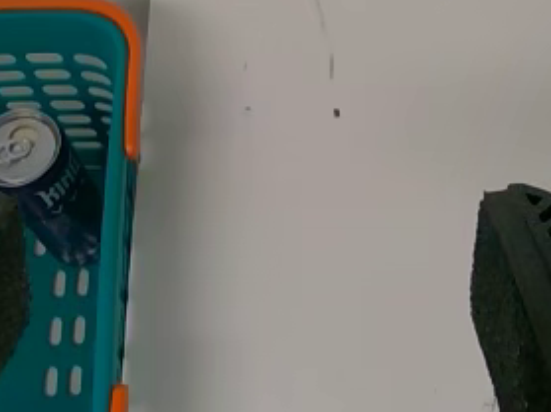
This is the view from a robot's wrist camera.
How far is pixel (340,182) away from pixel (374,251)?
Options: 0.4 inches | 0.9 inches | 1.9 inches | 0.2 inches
1.9 inches
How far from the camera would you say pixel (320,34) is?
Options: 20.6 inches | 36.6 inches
20.6 inches
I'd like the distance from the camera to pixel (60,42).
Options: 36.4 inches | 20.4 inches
20.4 inches
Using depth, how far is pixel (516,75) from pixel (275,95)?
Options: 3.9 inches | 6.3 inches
6.3 inches
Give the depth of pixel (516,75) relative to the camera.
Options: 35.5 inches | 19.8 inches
19.8 inches
